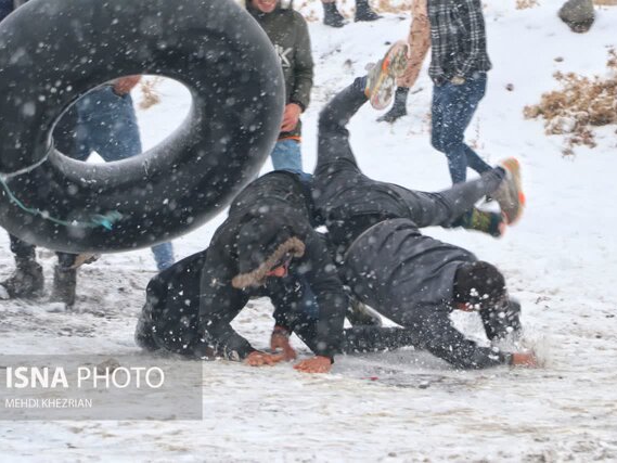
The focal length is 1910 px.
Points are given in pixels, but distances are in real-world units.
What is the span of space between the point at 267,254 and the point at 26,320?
98.4 inches

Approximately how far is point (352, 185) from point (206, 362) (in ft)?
5.49

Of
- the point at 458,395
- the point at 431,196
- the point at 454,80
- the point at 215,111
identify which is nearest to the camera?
the point at 458,395

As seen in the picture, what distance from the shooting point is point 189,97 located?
75.7 ft

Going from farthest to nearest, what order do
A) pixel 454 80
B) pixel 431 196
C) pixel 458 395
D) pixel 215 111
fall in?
pixel 454 80 > pixel 431 196 > pixel 215 111 > pixel 458 395

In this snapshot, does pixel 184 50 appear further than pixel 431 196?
No

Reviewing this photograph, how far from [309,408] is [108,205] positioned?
2.60m

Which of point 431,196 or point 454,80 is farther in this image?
point 454,80

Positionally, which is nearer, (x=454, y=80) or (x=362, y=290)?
(x=362, y=290)

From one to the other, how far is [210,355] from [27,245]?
2443mm

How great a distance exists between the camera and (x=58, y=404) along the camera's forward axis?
641cm

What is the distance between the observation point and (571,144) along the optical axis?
18.4 m

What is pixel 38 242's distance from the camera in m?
8.62

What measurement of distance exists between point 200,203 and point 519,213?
3.47 metres

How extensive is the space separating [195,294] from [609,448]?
12.7 feet

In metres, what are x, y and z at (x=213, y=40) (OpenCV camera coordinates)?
(-0.42, -0.83, 8.34)

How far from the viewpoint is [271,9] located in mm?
11563

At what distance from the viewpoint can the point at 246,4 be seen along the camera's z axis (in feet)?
38.0

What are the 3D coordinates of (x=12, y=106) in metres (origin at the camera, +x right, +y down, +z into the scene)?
(-1.19, -0.50, 7.72)

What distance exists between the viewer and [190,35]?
8211 mm

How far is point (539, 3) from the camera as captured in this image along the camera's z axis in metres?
23.8

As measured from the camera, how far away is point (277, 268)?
809cm

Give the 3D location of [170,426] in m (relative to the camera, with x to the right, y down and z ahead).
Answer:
(-0.42, 0.59, 5.81)
